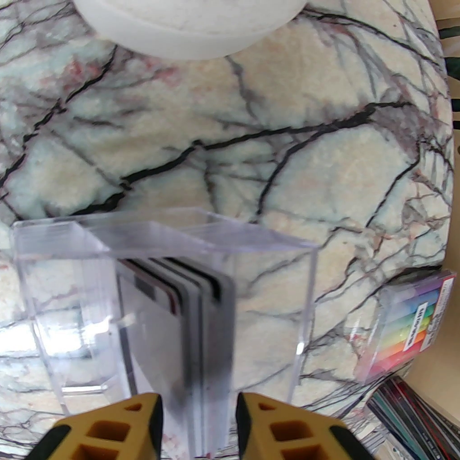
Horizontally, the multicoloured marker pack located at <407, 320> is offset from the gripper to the right.
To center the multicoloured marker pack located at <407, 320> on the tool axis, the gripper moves 18 cm right and 8 cm down.
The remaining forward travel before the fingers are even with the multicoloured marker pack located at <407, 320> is 9 cm.
